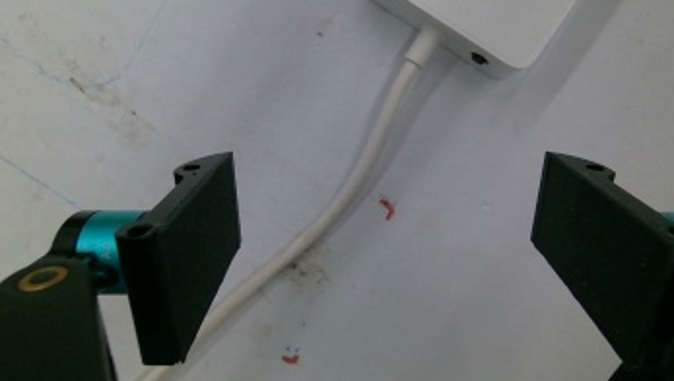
**Please tell me the depth of the spot at pixel [197, 20] as seen from the camera. Give it in mm.**
211

**Tell me: the spot at pixel [263, 172] or the spot at pixel [634, 315], which is nearer the camera?**
spot at pixel [634, 315]

**how far behind the spot at pixel [195, 173], depth-wise, is the spot at pixel [76, 10] (mm)?**
120

**Not the pixel distance, the real one: how far is the spot at pixel [634, 315] from the spot at pixel [76, 10] (mm)?**
261

**How distant is the spot at pixel [156, 84] from the spot at pixel [263, 172] (mm)?**
71

